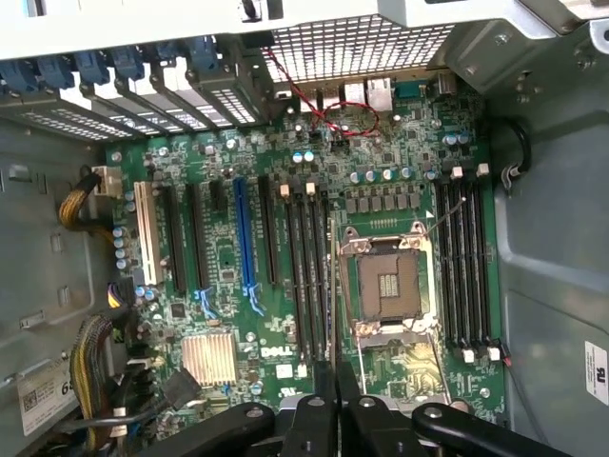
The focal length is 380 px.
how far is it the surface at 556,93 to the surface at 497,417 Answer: About 26.0 cm.
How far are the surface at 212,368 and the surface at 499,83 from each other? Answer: About 30.5 cm.
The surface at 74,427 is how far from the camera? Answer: About 25.0 cm.
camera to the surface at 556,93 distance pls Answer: About 21.6 cm.
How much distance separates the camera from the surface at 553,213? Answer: About 23.6 cm.
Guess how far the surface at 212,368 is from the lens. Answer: About 32.2 cm.
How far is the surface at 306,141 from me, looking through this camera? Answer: About 31.3 cm.
